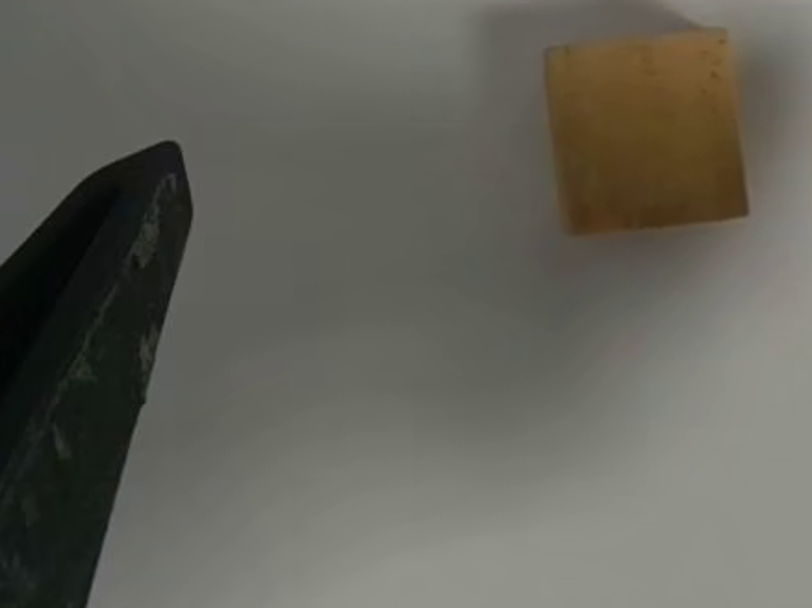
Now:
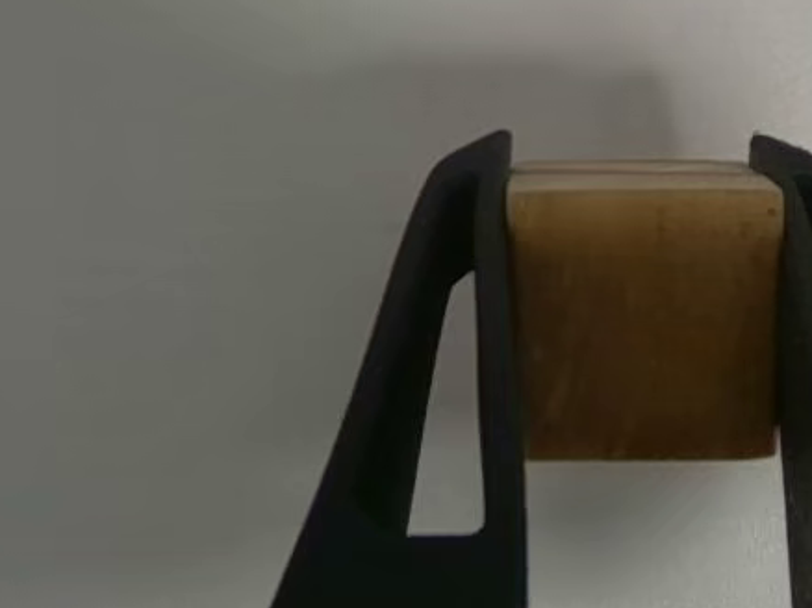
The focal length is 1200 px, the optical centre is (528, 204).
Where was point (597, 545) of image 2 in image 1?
[635, 381]
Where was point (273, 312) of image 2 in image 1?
[353, 219]
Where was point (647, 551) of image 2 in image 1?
[677, 381]
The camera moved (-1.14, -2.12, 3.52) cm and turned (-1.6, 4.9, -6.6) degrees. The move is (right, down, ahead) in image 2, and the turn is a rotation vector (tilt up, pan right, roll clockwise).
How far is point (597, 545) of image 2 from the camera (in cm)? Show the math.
In image 1: (635, 381)
Lens distortion: small
With the camera's turn undone = (635, 381) rotated by (1.6, -4.9, 6.6) degrees = (513, 352)
Disparity in y = 352 - 545 = -193 px
Pixels from centre = 352 - 204 = 148 px
Depth = (focal length × move down - pixels from centre × move ahead) / disparity = (1200 × (-2.12) - 148 × 3.52) / (-193) = (-2544 - 520.96) / (-193) = -3064.96 / (-193) = 15.9 cm
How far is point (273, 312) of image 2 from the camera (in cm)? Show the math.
In image 1: (353, 219)
Lens distortion: small
With the camera's turn undone = (353, 219) rotated by (1.6, -4.9, 6.6) degrees = (248, 159)
Disparity in y = 159 - 312 = -153 px
Pixels from centre = 159 - 204 = -45 px
Depth = (focal length × move down - pixels from centre × move ahead) / disparity = (1200 × (-2.12) - (-45) × 3.52) / (-153) = (-2544 - (-158.4)) / (-153) = -2385.6 / (-153) = 15.6 cm
